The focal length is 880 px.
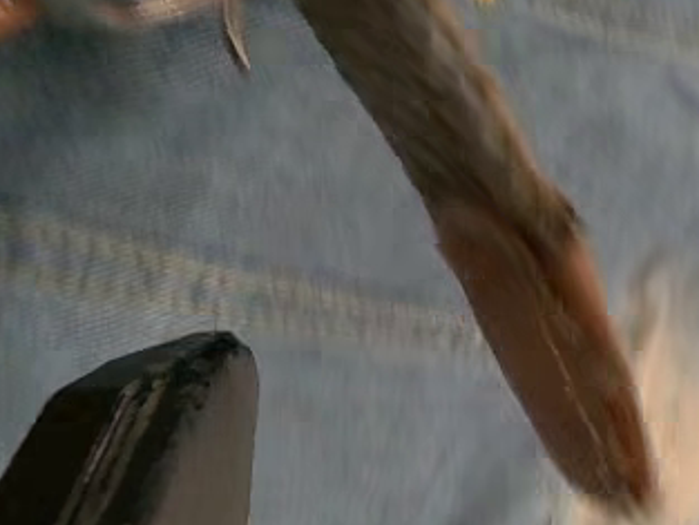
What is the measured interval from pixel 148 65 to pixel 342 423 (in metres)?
0.09

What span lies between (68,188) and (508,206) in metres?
0.08

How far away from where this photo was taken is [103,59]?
0.488 feet

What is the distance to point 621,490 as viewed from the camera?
9.7 cm

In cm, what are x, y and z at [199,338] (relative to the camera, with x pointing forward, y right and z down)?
(9.5, -1.6, 0.8)

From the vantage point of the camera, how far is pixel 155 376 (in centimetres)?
8.0

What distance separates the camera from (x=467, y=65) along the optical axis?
0.10 m

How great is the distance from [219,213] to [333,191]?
28 millimetres

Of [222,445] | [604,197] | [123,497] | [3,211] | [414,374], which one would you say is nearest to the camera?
[123,497]

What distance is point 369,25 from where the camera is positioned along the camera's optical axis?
96mm

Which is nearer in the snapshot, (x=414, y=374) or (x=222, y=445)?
(x=222, y=445)

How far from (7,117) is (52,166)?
0.033ft

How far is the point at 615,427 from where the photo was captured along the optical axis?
0.10m

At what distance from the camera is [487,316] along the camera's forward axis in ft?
0.34

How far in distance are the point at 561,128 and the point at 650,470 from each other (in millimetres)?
157

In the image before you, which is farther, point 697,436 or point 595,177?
point 697,436

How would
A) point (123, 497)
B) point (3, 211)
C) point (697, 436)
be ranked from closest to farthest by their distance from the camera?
1. point (123, 497)
2. point (3, 211)
3. point (697, 436)

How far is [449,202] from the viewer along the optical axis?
3.95 inches

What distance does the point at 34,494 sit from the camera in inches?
2.59

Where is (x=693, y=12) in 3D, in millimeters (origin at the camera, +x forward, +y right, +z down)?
(265, 107, -78)

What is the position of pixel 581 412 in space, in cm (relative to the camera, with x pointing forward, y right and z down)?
(9.7, 2.7, 1.7)

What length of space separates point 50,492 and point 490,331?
0.180 ft

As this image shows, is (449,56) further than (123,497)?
Yes
